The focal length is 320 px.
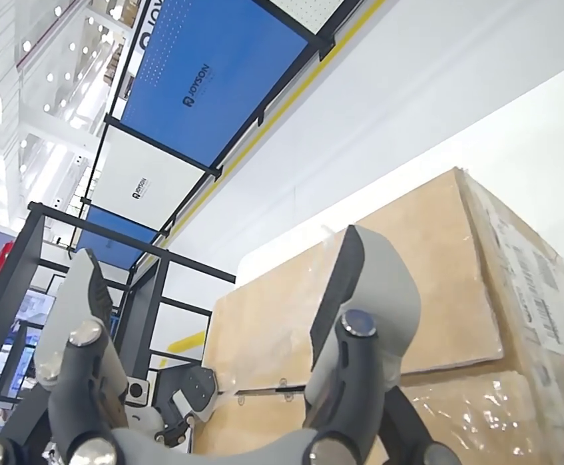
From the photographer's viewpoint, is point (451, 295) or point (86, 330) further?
point (451, 295)

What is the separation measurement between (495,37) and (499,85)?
225 millimetres

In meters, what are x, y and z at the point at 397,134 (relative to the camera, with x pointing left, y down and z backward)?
(-0.484, -0.406, -1.440)

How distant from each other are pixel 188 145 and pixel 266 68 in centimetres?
104.4

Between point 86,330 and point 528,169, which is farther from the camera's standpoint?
point 528,169

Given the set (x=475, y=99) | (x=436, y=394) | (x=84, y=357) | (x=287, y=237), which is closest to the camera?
(x=84, y=357)

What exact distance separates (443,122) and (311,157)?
80.3 centimetres

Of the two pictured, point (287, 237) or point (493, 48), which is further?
point (493, 48)

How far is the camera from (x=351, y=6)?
6.752ft

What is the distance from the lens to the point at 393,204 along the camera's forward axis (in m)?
0.24

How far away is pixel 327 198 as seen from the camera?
65.18 inches

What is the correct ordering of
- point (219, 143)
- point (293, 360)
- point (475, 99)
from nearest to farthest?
point (293, 360) → point (475, 99) → point (219, 143)

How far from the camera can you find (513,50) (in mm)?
1123

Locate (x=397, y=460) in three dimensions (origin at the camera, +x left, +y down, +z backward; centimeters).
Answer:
(-2.6, 5.2, -7.7)

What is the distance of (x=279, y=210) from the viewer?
2.01 m

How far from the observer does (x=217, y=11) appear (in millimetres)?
2032

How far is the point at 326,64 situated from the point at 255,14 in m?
0.59

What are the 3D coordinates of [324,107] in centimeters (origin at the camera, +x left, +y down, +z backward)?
(-26.0, -76.6, -205.2)

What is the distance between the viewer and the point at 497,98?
111.6 centimetres

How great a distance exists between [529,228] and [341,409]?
25.6cm

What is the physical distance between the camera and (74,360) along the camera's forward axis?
0.07 meters

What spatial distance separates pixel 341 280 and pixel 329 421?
0.04m

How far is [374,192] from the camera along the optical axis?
19.52 inches
